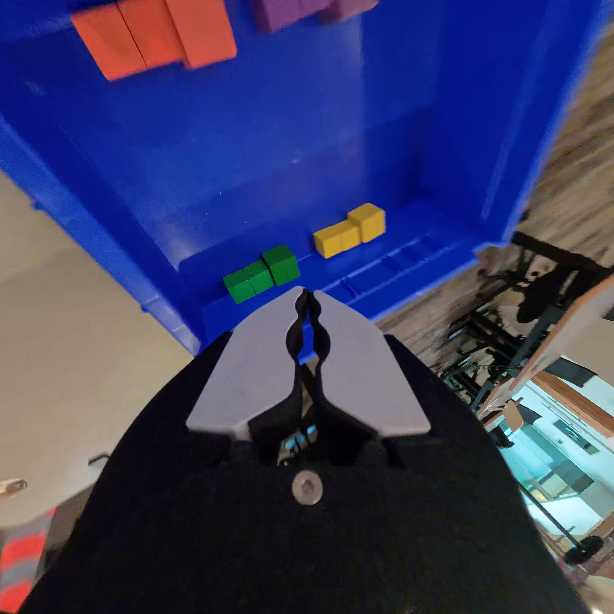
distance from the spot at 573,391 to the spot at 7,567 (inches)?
188.4 inches
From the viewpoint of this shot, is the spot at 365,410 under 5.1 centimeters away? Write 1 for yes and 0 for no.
0
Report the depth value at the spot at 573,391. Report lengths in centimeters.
313.6 centimeters
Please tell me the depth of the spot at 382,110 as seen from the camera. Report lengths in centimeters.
21.2 centimeters
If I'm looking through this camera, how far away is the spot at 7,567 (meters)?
0.792 meters
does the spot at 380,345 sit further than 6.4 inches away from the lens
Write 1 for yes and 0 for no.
0
